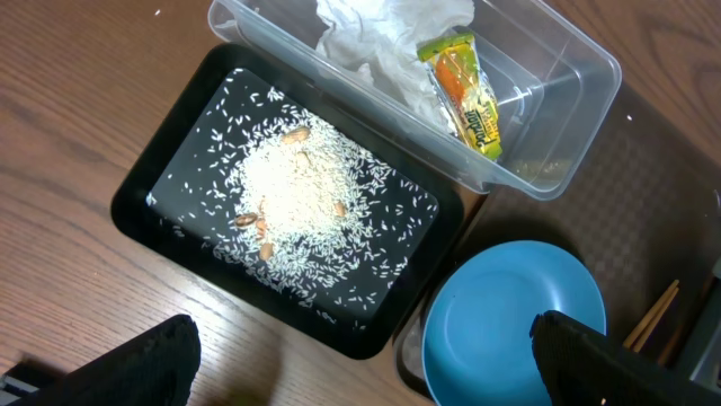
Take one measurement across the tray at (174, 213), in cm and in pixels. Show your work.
Actual size ≈ 29.3 cm
Opposite edges: (162, 123), (424, 286)
Apparent size = sqrt((424 - 162)^2 + (286 - 123)^2) = 309 px
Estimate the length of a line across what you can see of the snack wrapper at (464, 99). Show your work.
Actual size ≈ 4.8 cm
Opposite edges: (445, 107), (491, 90)
Apparent size = sqrt((491 - 445)^2 + (107 - 90)^2) = 49 px
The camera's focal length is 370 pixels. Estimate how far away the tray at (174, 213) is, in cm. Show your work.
Depth = focal length * actual size / apparent size = 370 * 29.3 / 309 = 35.1 cm
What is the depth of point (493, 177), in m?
0.311
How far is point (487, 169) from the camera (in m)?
0.298
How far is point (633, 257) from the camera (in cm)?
43.5
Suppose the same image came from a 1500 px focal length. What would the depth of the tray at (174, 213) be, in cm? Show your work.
Depth = focal length * actual size / apparent size = 1500 * 29.3 / 309 = 142.2 cm
